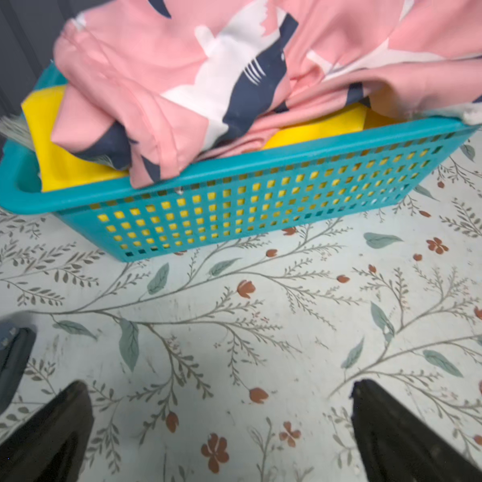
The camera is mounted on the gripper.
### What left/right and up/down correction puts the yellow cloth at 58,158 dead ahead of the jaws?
You'd go 10.0 cm left and 5.4 cm up.

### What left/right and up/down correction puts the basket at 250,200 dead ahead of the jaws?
You'd go 2.4 cm right and 2.2 cm up.

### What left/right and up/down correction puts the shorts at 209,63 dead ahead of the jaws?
You'd go 0.5 cm left and 10.2 cm up.

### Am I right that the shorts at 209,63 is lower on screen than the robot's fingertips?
No.

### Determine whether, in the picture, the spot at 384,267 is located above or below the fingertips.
The spot at 384,267 appears above the fingertips in the picture.

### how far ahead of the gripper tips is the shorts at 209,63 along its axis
10.9 cm or so.

